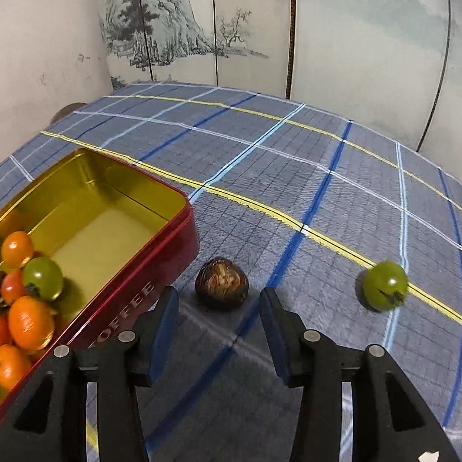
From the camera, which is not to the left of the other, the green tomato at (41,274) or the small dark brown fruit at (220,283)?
The small dark brown fruit

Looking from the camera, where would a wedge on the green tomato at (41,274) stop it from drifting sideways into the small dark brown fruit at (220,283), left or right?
Right

